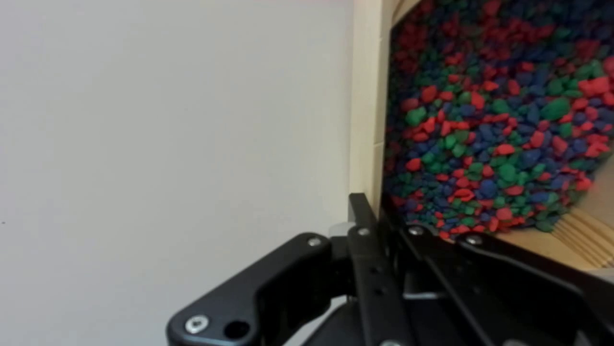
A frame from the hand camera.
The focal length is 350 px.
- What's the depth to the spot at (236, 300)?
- 9.3 cm.
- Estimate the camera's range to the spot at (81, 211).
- 21.1 cm.
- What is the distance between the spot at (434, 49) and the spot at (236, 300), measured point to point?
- 16.0 cm.
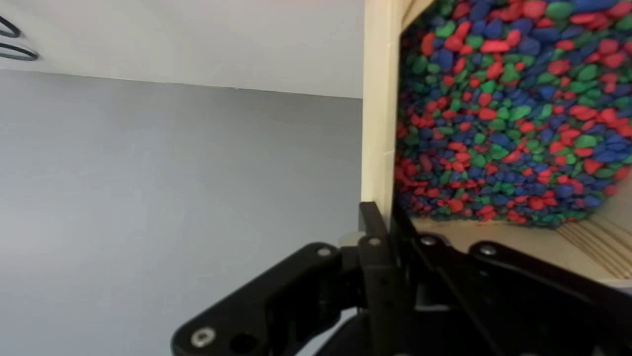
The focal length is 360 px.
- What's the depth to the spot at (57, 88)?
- 85.4 cm.
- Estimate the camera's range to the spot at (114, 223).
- 65.1 cm.
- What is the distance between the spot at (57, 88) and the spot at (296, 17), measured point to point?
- 76.7 cm.
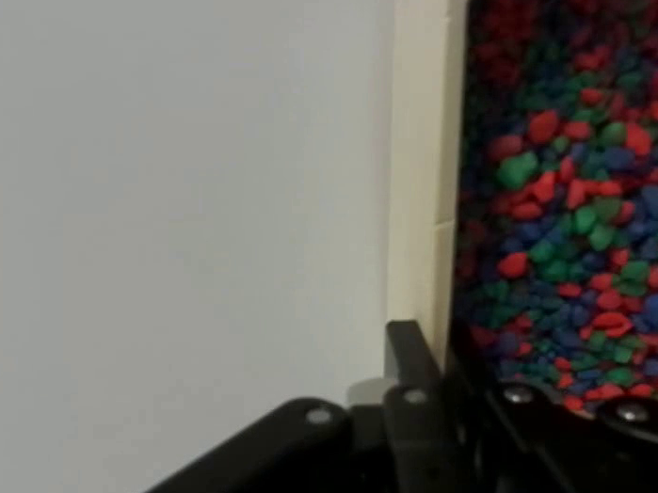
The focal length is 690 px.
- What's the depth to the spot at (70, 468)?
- 21.9 cm.
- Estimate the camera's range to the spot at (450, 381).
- 15.7 cm.
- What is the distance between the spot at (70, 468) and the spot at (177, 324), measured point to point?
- 6.0 cm.
